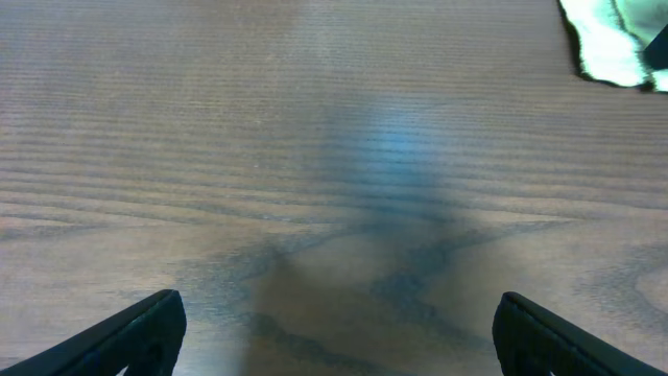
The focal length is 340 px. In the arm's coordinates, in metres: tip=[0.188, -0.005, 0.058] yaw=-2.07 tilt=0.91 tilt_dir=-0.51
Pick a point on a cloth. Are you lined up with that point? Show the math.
Cloth: pixel (618, 25)
Spot straight below the gripper: (331, 326)
Offset right in the image ≈ 0.209 m
Offset up in the image ≈ 0.208 m
Image right, in the arm's axes = (cos(yaw), sin(yaw)) = (cos(-2.07), sin(-2.07)) = (-0.479, -0.878)
Image up, in the arm's axes = (-sin(yaw), cos(yaw)) = (0.878, -0.479)
Move = offset right × image right + offset up × image up = 0.209 × (-0.479, -0.878) + 0.208 × (0.878, -0.479) = (0.083, -0.283) m
New position = tip + move = (0.188, -0.005) + (0.083, -0.283) = (0.271, -0.288) m
Length of the move = √(0.083² + (-0.283)²) = 0.295 m
Lined up (within 0.02 m)? 0.295 ≥ 0.02, so no
